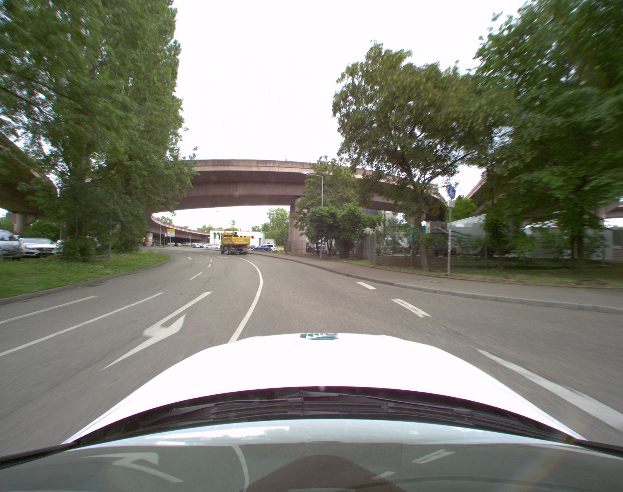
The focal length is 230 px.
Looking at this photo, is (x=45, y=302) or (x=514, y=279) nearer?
(x=45, y=302)

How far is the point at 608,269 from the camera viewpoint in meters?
13.5

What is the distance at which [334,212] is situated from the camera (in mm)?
20758

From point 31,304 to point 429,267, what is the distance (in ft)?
53.5

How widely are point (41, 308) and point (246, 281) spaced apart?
5836 millimetres

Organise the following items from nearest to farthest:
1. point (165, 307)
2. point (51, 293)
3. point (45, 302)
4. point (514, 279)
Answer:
point (165, 307)
point (45, 302)
point (51, 293)
point (514, 279)

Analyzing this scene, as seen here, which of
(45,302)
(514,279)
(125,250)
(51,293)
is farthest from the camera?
(125,250)

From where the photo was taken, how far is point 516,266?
15.8 metres

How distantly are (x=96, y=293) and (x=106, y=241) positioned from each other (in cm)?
877

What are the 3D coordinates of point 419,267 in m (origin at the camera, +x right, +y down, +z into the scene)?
(6.56, 1.47, 14.80)

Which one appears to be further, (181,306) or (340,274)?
(340,274)

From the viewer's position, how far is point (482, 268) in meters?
15.8

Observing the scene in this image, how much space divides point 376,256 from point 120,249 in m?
23.2

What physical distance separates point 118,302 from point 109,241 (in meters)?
11.0

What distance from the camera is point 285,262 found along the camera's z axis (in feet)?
67.8

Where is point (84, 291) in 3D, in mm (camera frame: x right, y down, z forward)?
(-8247, 1635, 8309)

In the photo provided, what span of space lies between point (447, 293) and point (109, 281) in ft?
44.4

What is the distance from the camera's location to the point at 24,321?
4.98 m

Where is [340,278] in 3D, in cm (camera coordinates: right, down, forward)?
(114, 153, 1086)

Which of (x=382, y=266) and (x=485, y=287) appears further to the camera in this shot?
(x=382, y=266)

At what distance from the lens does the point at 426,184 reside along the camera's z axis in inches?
423

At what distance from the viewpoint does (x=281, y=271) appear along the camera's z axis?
13.6 metres

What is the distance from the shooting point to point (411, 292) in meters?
7.23
